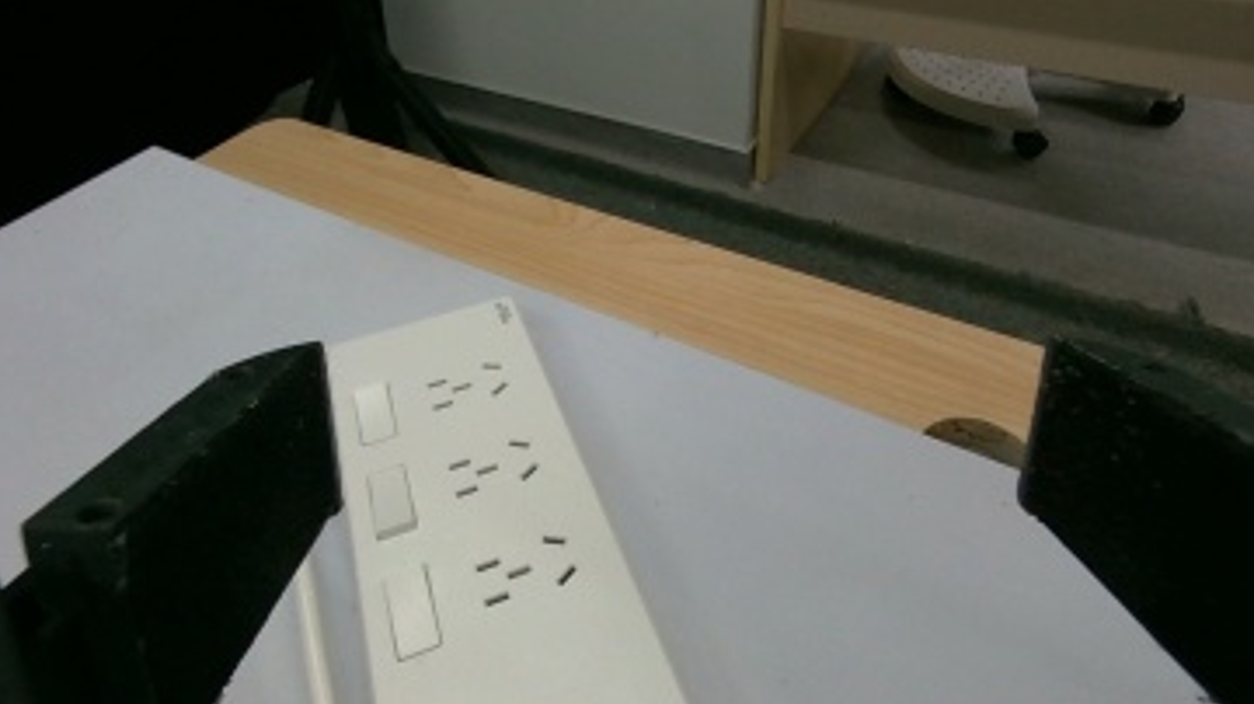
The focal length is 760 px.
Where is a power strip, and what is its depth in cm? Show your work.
Pixel: (506, 629)
Opposite edges: (359, 583), (604, 515)
Apparent span = √((604 - 359)² + (583 - 515)²) = 254 px
Actual span ≈ 8.4 cm
Distance from the camera = focal length · actual span / apparent span = 760 · 8.4 / 254 = 25.1 cm
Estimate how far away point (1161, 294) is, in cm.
125.3
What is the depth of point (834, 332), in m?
0.384
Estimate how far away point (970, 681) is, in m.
0.237
